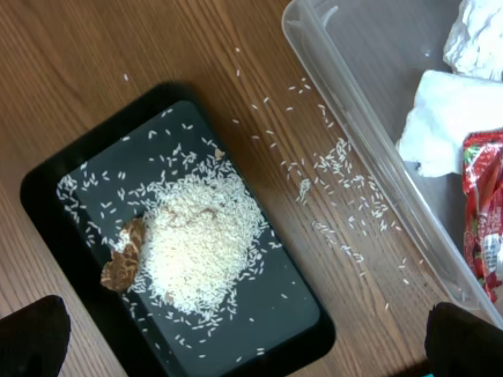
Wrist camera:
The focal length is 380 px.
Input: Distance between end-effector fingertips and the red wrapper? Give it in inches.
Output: 11.4 inches
